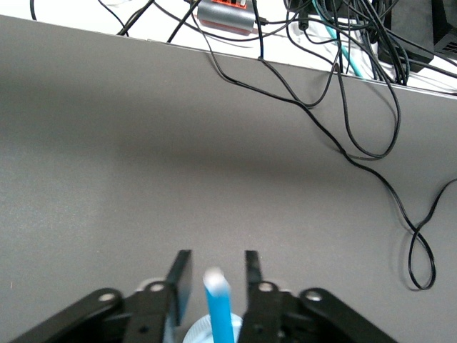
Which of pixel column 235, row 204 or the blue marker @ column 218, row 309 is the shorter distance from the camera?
the blue marker @ column 218, row 309
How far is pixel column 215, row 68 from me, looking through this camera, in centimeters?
Pixel column 215, row 68 sits about 41.4 centimeters away.
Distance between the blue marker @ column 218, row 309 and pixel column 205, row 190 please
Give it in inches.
I get 8.5 inches.
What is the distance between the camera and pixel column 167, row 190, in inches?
Its depth is about 13.2 inches.
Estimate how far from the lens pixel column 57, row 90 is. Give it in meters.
0.360 meters.
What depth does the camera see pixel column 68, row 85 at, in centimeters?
Its depth is about 36.5 centimeters.
